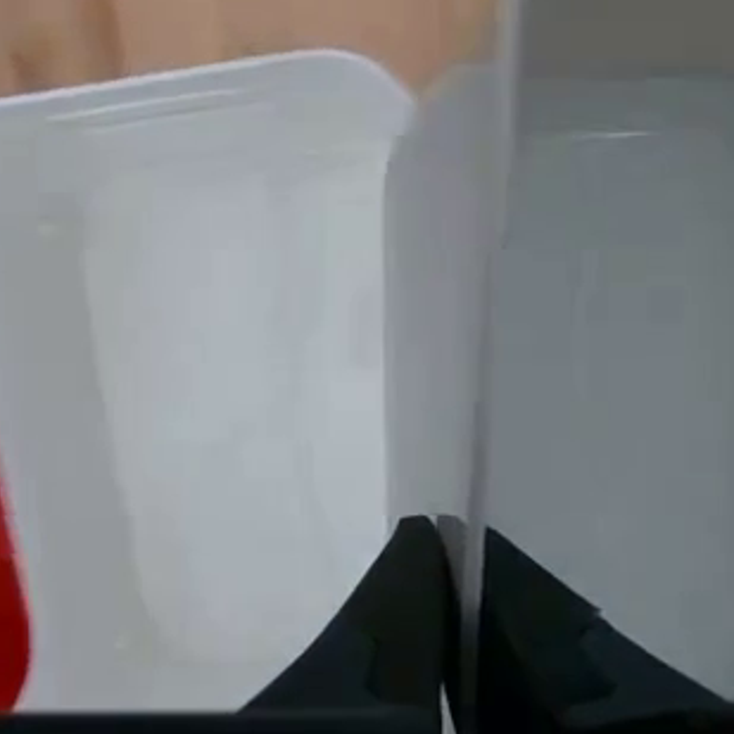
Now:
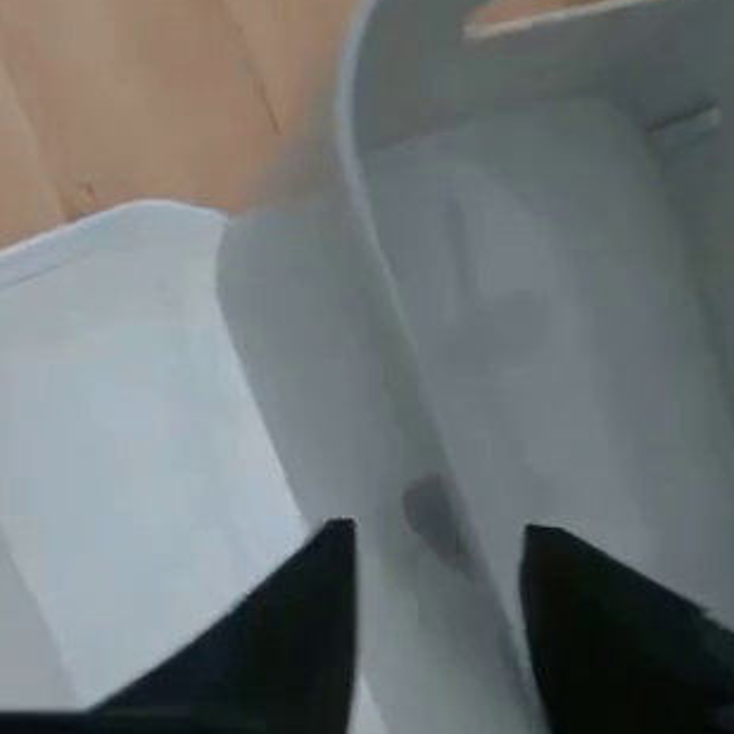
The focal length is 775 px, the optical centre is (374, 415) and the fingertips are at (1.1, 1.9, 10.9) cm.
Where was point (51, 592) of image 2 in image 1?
[124, 432]
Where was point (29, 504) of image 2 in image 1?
[126, 342]
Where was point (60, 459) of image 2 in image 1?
[164, 305]
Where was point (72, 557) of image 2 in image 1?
[151, 403]
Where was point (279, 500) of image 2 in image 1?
[362, 409]
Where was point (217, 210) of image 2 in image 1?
[402, 84]
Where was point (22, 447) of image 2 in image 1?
[133, 284]
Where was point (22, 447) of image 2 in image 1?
[133, 284]
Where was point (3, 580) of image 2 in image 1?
[85, 407]
